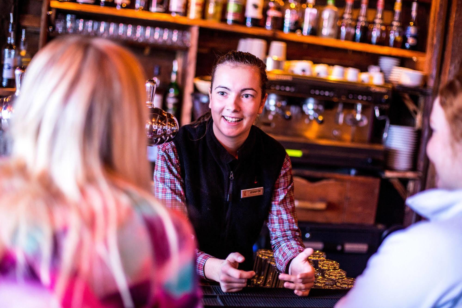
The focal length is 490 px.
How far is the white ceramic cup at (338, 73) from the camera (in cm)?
343.6
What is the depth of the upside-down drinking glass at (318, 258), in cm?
172.0
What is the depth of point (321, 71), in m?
3.420
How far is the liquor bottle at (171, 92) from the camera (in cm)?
336.5
